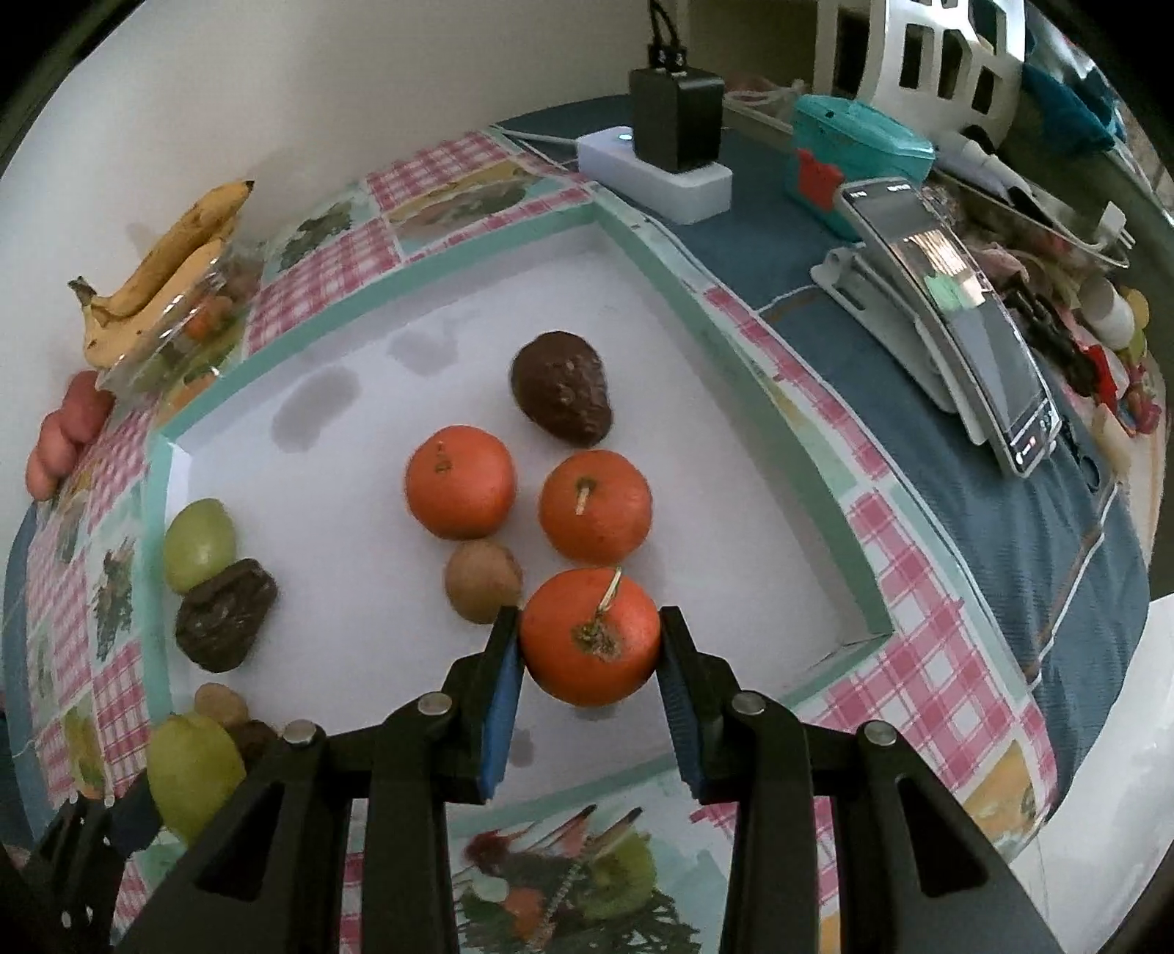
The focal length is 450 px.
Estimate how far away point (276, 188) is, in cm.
29.6
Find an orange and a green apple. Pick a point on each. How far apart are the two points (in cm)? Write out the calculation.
Orange: pixel (458, 478), depth ~ 13.9 cm
Green apple: pixel (202, 534), depth ~ 14.9 cm
Difference across the image ~ 13.5 cm
Depth difference = 14.9 - 13.9 = 1.0 cm
Total distance = sqrt(difference across the image**2 + depth difference**2) = sqrt(13.5**2 + 1.0**2) = 13.5 cm
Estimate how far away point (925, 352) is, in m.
0.169
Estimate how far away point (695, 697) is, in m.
0.081
